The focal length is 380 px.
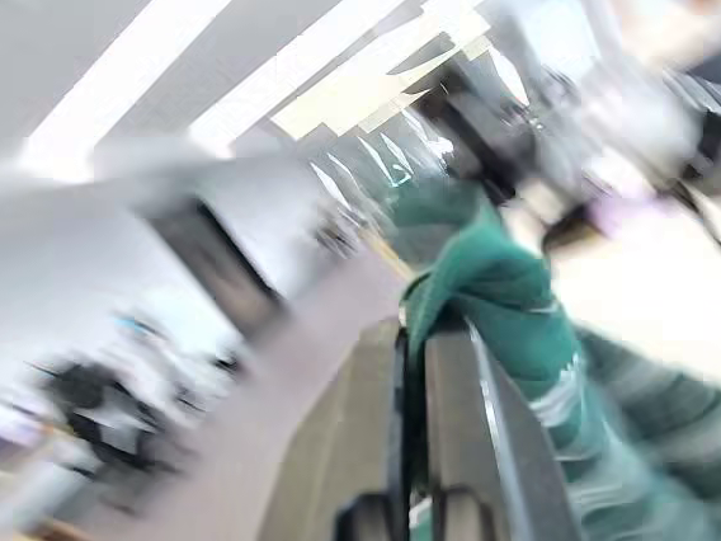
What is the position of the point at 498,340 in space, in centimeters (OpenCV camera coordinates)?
(3.5, 1.8, 9.3)

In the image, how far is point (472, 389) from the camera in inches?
2.31

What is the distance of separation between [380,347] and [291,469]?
2.5 centimetres

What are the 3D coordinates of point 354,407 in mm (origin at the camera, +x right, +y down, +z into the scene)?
(-1, 22, 59)

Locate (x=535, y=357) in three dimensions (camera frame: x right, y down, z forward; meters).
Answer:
(0.045, 0.022, 0.094)

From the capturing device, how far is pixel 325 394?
6.6cm

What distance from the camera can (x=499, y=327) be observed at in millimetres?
92

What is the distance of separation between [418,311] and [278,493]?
0.040 m

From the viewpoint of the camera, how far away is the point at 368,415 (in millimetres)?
58

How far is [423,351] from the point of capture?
0.236ft

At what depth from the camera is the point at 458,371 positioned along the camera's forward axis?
0.062 metres

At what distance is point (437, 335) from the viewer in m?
0.069

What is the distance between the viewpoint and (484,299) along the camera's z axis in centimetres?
9.0

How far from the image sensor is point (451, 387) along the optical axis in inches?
2.34

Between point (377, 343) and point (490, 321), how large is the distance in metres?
0.035
